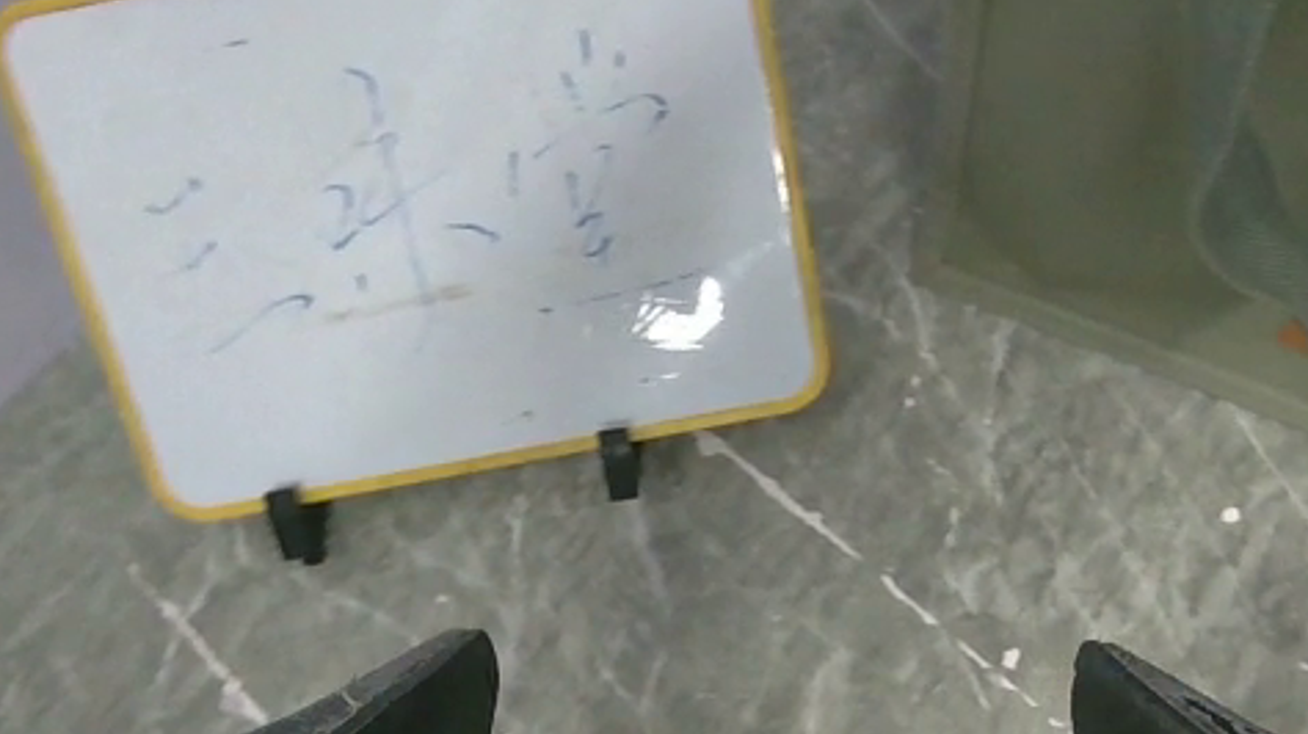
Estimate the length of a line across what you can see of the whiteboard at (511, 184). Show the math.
Actual size ≈ 29.9 cm
Edges: (69, 273), (786, 129)
Size in the image = √((786 - 69)² + (273 - 129)²) = 731 px
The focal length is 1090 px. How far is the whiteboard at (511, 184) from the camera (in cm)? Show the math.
Distance = focal length × actual size / size in the image = 1090 × 29.9 / 731 = 44.6 cm
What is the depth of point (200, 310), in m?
0.44
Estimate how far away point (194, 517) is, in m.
0.47
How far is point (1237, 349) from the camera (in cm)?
45.7
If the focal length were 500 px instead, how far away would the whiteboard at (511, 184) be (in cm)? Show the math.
Distance = focal length × actual size / size in the image = 500 × 29.9 / 731 = 20.5 cm
